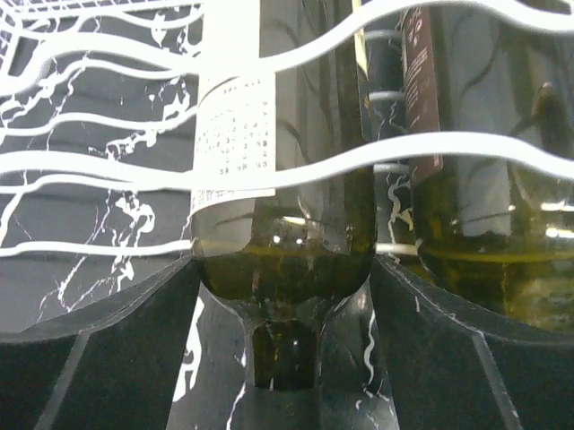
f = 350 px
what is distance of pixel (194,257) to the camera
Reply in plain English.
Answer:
Looking through the camera, pixel (194,257) is about 12.7 cm away.
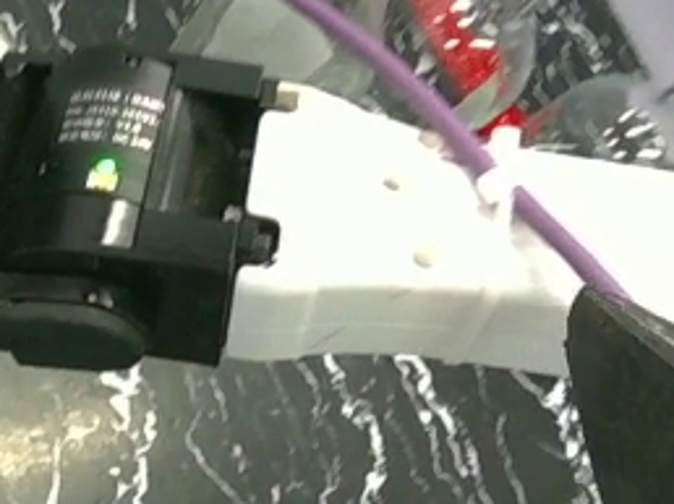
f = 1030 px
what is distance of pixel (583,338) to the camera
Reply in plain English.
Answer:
Looking through the camera, pixel (583,338) is about 15.1 cm away.
